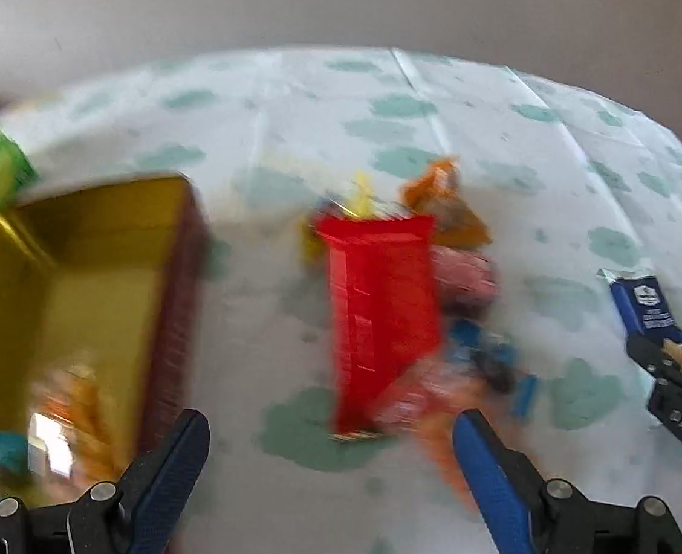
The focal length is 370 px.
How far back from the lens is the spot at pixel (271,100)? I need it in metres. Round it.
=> about 0.35 metres
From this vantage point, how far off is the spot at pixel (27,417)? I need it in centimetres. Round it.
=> about 16 centimetres
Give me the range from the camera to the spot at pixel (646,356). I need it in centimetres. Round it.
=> about 18 centimetres
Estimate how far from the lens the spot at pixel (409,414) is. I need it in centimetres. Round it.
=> about 16 centimetres
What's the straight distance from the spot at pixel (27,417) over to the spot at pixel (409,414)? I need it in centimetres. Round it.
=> about 23 centimetres
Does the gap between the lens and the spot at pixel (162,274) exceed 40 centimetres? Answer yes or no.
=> no
